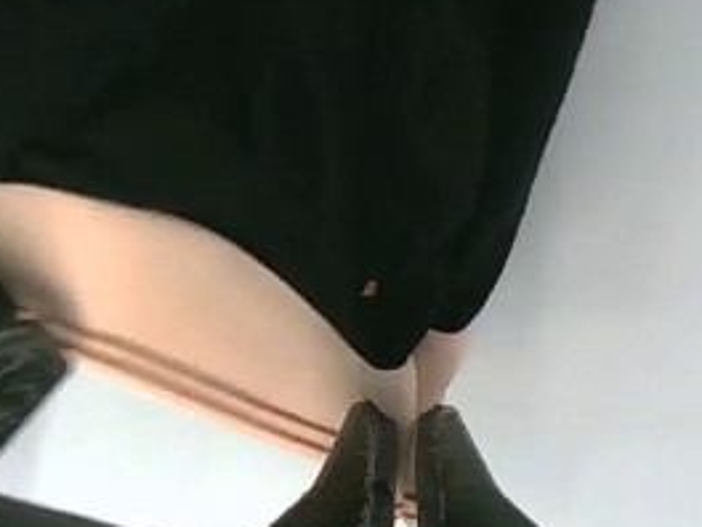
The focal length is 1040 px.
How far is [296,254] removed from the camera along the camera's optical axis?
0.549 feet

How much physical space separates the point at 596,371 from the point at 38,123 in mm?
100

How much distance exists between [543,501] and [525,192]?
6.2 centimetres

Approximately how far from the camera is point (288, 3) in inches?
6.09

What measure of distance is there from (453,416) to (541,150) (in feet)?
0.15

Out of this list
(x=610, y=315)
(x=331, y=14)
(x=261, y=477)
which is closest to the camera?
(x=331, y=14)

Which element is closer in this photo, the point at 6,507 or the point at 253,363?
the point at 253,363

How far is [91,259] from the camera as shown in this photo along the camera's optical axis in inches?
6.96

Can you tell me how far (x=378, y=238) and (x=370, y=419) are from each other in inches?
1.39

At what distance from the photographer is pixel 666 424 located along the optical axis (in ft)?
0.59

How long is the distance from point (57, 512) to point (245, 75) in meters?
0.11

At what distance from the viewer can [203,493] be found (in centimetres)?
20.7

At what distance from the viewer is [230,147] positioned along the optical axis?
0.16 meters

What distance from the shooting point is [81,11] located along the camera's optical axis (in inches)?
6.37

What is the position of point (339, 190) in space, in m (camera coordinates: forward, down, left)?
(0.162, -0.011, 0.002)

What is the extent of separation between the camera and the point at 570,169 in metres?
0.17

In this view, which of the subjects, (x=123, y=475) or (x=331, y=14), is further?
(x=123, y=475)

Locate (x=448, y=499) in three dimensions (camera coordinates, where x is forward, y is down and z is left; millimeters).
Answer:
(104, 24, -10)

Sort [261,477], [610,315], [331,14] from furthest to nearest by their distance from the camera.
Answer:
[261,477]
[610,315]
[331,14]

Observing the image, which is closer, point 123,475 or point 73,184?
point 73,184

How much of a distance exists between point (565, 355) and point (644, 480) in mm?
29

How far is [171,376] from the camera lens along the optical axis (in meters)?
0.18

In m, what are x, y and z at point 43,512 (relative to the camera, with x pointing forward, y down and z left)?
(0.221, 0.052, 0.064)
